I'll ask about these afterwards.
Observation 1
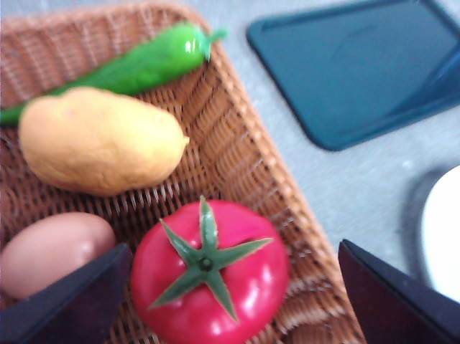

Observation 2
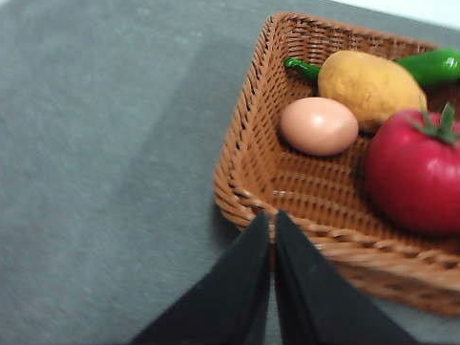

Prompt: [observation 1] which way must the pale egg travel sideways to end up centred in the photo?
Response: right

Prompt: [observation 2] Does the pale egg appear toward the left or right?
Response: right

